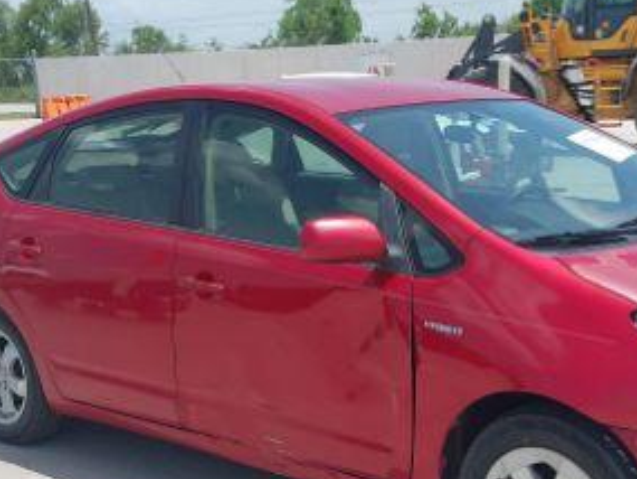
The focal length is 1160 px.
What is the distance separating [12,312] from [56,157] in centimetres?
68

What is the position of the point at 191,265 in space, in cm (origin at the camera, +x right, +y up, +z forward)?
(-45, -9, 415)

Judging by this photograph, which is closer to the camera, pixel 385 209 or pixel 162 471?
pixel 385 209

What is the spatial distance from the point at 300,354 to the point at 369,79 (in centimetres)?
133

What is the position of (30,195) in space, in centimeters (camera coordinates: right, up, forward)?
(-122, 18, 497)

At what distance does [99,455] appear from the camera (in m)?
5.02

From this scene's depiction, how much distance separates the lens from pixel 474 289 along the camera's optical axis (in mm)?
3384

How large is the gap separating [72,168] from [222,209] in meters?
0.97

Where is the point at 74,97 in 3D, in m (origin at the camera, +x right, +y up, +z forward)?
(-7.40, 4.31, 35.86)

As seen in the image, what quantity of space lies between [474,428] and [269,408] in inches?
31.2

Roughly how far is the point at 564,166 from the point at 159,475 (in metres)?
2.06

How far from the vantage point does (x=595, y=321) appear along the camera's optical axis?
10.3ft

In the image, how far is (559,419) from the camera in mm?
3199

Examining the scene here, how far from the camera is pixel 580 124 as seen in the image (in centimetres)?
459

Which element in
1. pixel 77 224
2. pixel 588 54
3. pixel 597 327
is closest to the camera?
pixel 597 327

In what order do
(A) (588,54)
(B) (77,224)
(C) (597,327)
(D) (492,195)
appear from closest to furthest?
(C) (597,327)
(D) (492,195)
(B) (77,224)
(A) (588,54)

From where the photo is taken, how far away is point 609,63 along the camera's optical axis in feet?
57.3

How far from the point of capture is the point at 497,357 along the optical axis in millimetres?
3287

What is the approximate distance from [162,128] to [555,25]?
14.3 m

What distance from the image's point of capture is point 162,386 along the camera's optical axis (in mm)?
4321

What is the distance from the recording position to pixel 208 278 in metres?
4.08

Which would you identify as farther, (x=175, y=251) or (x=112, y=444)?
(x=112, y=444)

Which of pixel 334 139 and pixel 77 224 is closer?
pixel 334 139
